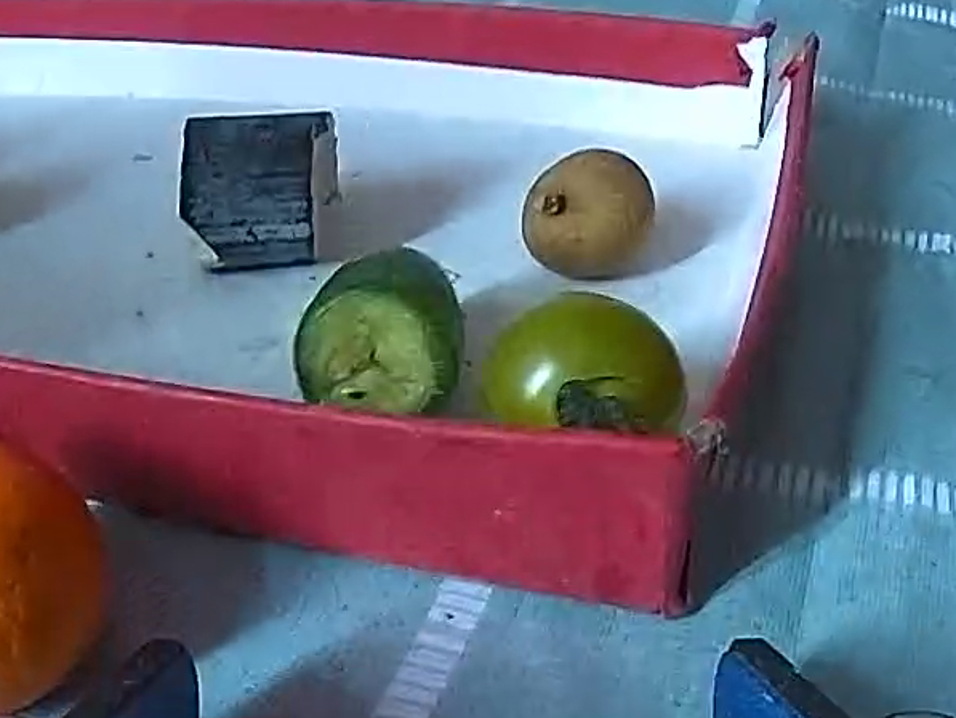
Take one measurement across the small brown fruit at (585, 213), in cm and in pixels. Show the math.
Real span: about 2.9 cm
Opposite edges: (522, 213), (655, 213)
Apparent span = 655 - 522 = 133 px
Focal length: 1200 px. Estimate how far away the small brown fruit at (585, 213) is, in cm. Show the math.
Depth = focal length * real span / apparent span = 1200 * 2.9 / 133 = 26.2 cm
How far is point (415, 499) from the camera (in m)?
0.18
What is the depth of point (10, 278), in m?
0.28
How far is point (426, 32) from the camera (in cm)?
34.1
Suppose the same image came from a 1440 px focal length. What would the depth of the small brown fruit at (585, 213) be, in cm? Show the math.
Depth = focal length * real span / apparent span = 1440 * 2.9 / 133 = 31.4 cm
